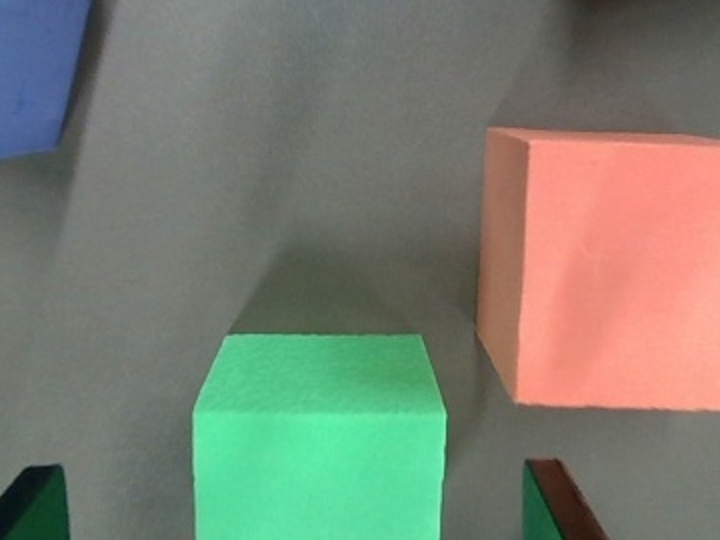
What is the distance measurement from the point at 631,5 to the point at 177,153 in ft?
0.462

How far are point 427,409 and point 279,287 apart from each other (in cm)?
6.9

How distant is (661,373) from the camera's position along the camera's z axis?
0.185 meters

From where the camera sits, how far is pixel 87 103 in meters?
0.225

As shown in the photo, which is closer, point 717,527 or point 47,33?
point 47,33

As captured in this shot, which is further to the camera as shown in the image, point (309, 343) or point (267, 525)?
point (309, 343)

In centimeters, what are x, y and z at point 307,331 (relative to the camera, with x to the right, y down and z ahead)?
(-1.6, 1.8, 24.2)

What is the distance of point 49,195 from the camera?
0.230m

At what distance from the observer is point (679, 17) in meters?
0.222

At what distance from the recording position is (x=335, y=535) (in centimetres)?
19.1

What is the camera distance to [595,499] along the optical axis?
10.10 inches

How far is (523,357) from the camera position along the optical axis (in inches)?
7.24

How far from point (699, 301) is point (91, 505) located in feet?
0.629

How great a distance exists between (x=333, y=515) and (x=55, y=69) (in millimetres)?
139

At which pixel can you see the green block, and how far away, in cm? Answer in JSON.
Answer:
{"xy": [321, 489], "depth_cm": 18.8}

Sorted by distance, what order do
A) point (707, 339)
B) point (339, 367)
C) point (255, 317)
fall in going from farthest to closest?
1. point (255, 317)
2. point (339, 367)
3. point (707, 339)

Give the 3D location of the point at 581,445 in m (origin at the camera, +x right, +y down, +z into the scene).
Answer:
(0.070, 0.055, 0.252)

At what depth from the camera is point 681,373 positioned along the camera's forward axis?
0.607ft
